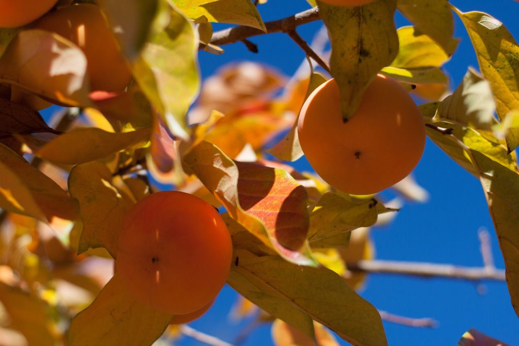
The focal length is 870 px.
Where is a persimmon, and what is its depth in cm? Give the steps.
Position in the image: (362, 137)
Endpoints: (299, 137), (425, 137)
Size in the image = 425 - 299 = 126 px
Actual size: about 6.7 cm
Distance from the camera = focal length * actual size / size in the image = 870 * 6.7 / 126 = 46.3 cm
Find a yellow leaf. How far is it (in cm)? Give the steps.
Position in the image: (97, 206)
Endpoints: (89, 163), (114, 257)
Size in the image = sqrt((114 - 89)^2 + (257 - 163)^2) = 97 px
Actual size: about 5.6 cm
Distance from the camera = focal length * actual size / size in the image = 870 * 5.6 / 97 = 50.2 cm
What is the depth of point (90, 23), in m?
0.45
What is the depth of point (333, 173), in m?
0.47
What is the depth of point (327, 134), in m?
0.46
